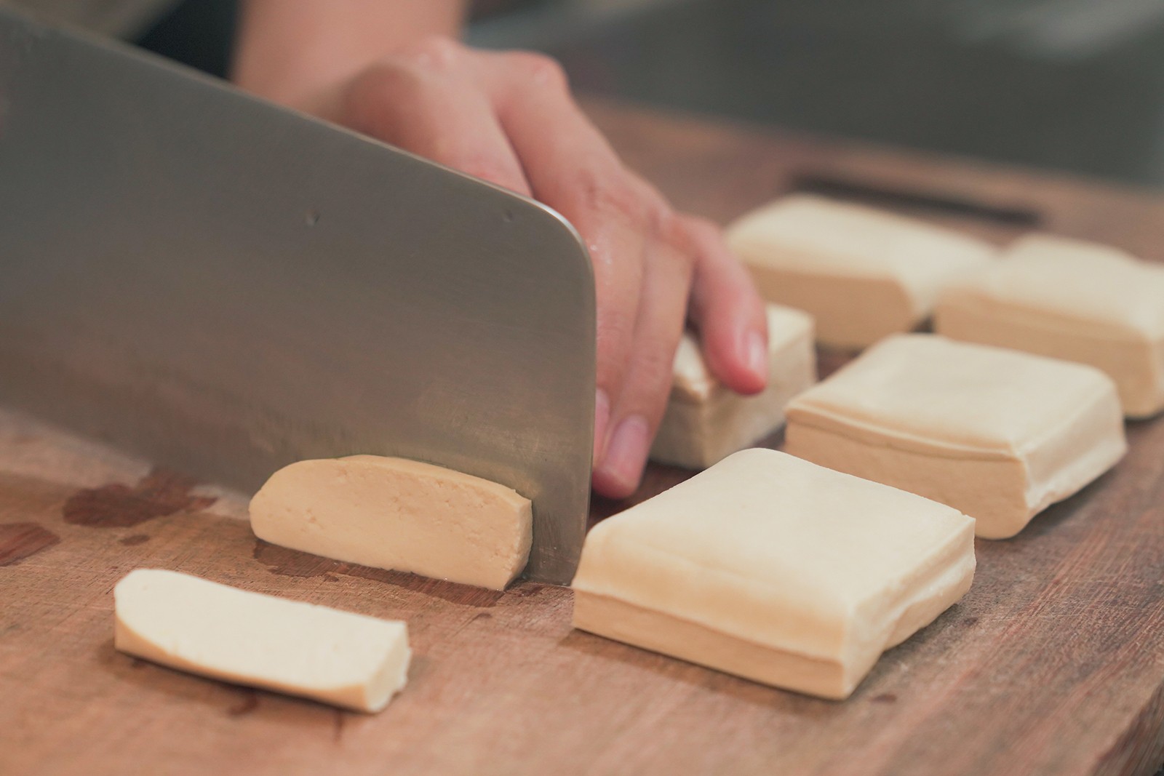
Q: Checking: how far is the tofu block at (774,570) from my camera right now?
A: Estimated at 414 millimetres.
